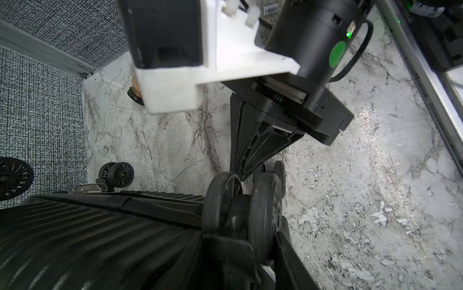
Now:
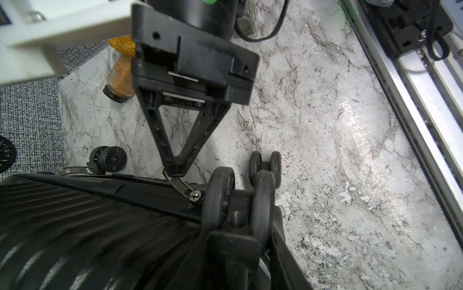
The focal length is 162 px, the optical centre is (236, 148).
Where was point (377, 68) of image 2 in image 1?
[418, 82]
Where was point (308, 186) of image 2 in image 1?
[338, 203]
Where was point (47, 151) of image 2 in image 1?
[69, 148]
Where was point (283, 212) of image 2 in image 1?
[309, 227]
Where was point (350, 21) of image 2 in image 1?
[389, 31]
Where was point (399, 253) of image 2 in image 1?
[441, 284]
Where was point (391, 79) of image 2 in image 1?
[436, 94]
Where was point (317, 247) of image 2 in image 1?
[346, 269]
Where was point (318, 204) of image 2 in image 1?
[349, 223]
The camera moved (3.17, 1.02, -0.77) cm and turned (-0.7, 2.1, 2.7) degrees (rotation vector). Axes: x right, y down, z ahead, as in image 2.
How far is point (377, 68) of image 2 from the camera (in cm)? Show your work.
In image 1: (418, 82)
Lens distortion: small, but non-square pixels can throw off triangulation
Depth ≈ 23.2 cm
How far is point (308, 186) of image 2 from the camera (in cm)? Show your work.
In image 1: (338, 203)
Lens distortion: small
Corrected for the turn = (338, 203) rotated by (0.7, -2.1, -2.7) degrees = (332, 195)
Shift in x = 332 − 308 = 24 px
Pixels from centre = 332 − 236 = 96 px
Depth = (focal length × move right − pixels from centre × move ahead) / shift = (162 × 3.17 − 96 × (-0.77)) / 24 = (513.54 − (-73.92)) / 24 = 587.46 / 24 = 24.5 cm
